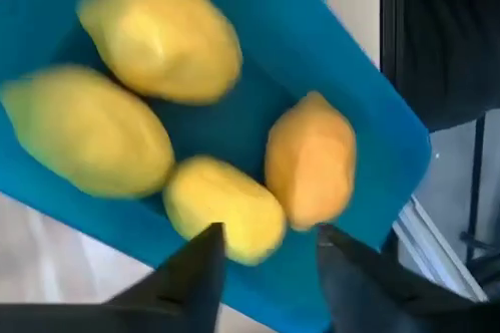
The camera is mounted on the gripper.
<question>For the hand to aim right at the yellow lemon at pixel x=89, y=130, up or down according to its camera?</question>
<answer>up</answer>
<question>If the end effector travels 18cm straight along where it's pointed, does it stop short of the teal basket at pixel x=304, y=54? True or false?</question>
<answer>False.</answer>
<question>image from the wrist: is it up or down to get on the teal basket at pixel x=304, y=54</question>
<answer>up</answer>
